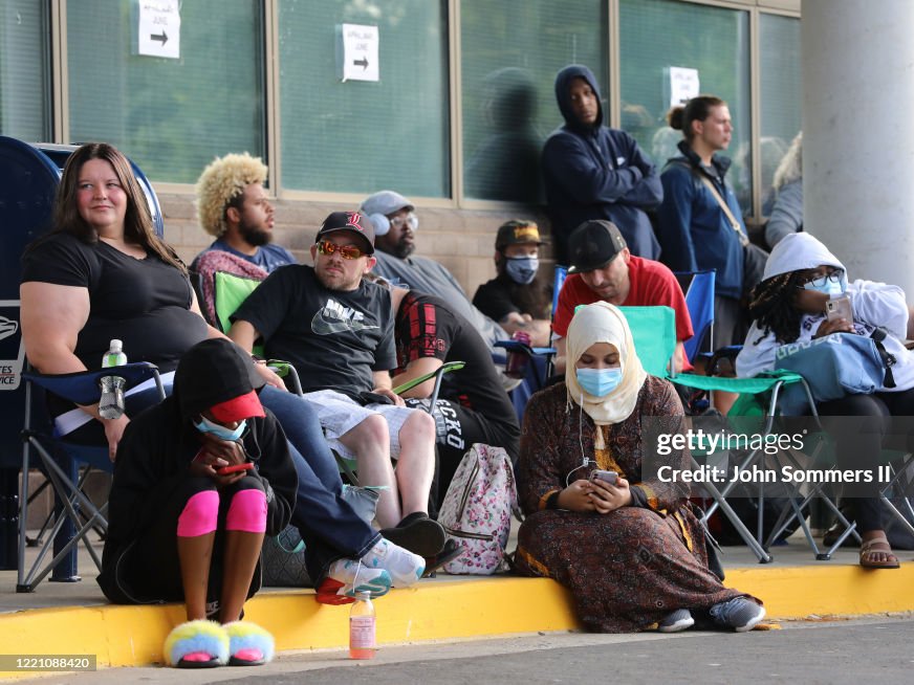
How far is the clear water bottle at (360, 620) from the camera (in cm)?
1032.0
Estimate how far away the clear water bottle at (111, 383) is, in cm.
1099.2
